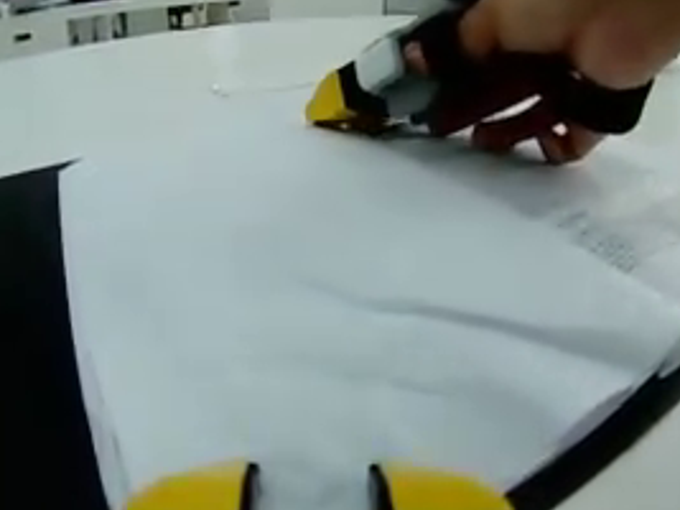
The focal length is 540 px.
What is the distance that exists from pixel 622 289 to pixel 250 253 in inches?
5.74

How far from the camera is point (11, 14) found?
2.46 m

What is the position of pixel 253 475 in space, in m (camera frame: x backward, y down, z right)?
(-0.116, 0.051, -0.020)

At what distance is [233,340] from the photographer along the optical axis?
0.17m

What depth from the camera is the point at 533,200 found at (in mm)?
247

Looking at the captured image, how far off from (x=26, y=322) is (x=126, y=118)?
275mm

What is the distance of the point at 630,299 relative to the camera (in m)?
0.17

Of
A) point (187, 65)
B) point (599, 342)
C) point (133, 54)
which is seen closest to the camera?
point (599, 342)

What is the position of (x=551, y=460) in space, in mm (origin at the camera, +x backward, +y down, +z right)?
(-127, 55, 56)

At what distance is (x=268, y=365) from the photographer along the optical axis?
159mm

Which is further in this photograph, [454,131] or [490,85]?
[454,131]

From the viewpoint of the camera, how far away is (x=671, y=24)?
17.5cm

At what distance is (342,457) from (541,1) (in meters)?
0.20

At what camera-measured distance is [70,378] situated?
152 millimetres

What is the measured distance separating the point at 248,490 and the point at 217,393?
0.05 metres

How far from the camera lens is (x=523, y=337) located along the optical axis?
0.16 meters

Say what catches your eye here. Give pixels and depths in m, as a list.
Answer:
- blank page (337, 302): 0.184 m

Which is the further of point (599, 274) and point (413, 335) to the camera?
point (599, 274)
